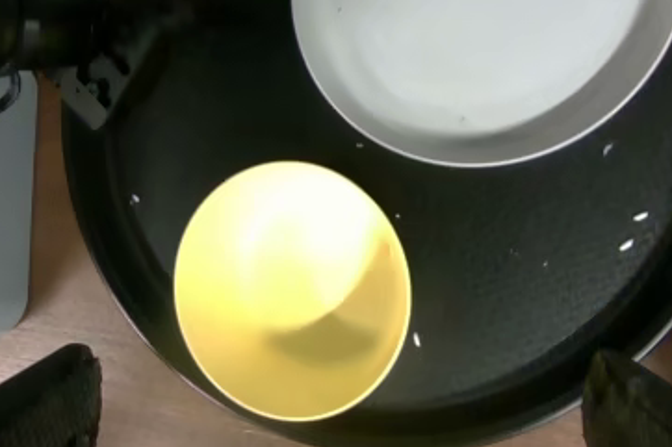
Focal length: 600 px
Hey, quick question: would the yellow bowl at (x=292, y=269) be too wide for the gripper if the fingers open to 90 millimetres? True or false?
True

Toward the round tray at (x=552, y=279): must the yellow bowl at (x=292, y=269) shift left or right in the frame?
Right

